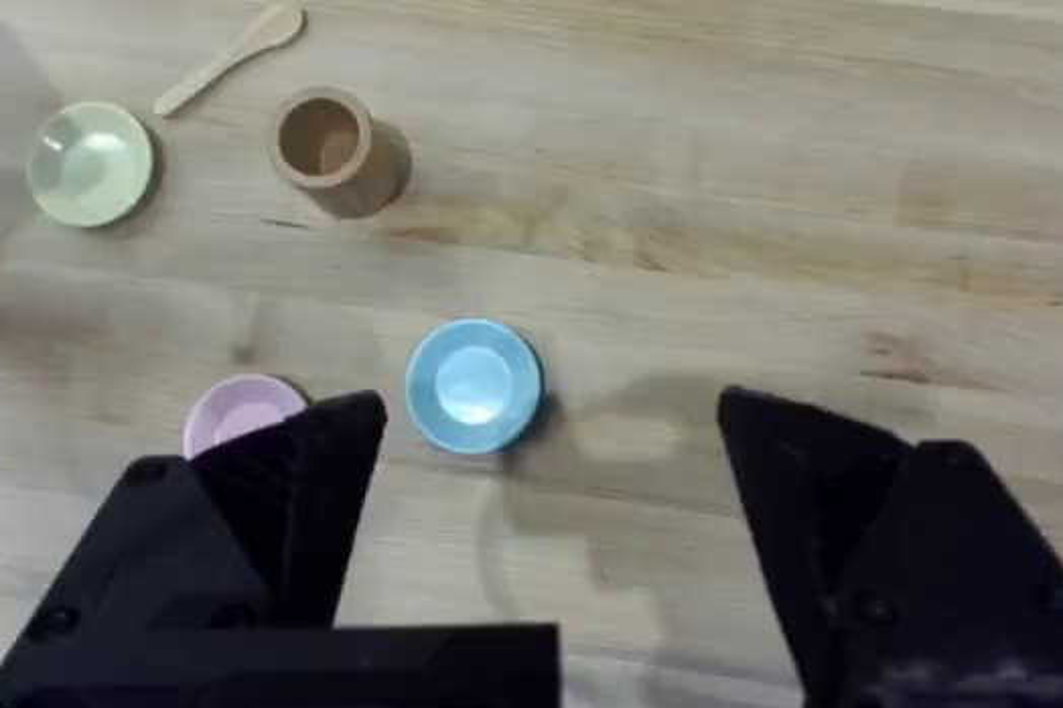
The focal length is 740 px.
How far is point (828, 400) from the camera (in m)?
0.425
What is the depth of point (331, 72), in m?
0.463
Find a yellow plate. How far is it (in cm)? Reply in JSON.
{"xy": [92, 165], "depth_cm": 46.1}
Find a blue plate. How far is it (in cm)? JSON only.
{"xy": [475, 382], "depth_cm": 43.2}
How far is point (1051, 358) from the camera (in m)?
0.421
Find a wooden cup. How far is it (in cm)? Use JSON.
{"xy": [339, 155], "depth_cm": 43.0}
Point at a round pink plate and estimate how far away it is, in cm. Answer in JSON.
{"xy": [248, 402], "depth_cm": 43.8}
